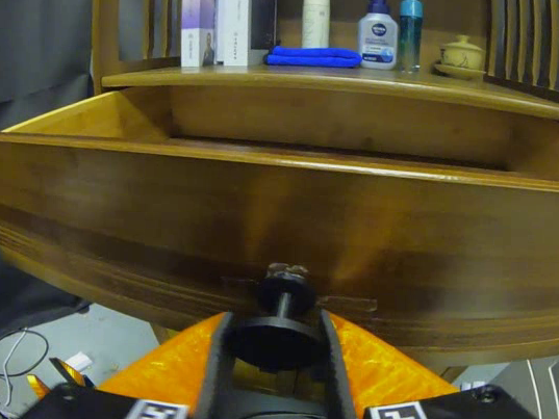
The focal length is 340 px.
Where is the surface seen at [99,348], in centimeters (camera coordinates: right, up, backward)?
(-56.6, -51.7, -88.6)

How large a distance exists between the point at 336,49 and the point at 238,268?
417 mm

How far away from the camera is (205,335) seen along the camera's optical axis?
4.77 inches

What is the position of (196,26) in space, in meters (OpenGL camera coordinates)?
(-0.118, 0.290, -0.400)

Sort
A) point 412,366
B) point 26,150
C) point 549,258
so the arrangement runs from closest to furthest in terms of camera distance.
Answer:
1. point 412,366
2. point 549,258
3. point 26,150

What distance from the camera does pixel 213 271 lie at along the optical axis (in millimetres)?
164

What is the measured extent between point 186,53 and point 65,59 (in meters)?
0.524

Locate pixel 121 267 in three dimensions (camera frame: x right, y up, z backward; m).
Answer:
(-0.092, -0.041, -0.183)

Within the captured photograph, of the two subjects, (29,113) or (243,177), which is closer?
(243,177)

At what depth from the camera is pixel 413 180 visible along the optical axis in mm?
115

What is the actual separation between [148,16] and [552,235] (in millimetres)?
514

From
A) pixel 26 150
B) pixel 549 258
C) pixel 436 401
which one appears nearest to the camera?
pixel 436 401

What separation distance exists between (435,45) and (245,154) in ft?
1.931

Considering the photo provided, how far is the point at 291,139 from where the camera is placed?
44.0 centimetres

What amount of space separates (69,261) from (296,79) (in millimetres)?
257

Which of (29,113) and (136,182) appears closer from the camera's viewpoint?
(136,182)

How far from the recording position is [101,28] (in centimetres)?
30.2

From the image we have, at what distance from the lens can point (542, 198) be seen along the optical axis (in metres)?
0.107

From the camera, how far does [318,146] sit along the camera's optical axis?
43.7cm

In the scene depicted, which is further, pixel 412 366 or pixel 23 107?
pixel 23 107

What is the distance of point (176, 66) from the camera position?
1.505ft

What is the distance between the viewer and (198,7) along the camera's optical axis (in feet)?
1.263

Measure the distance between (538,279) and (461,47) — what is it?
1.569ft
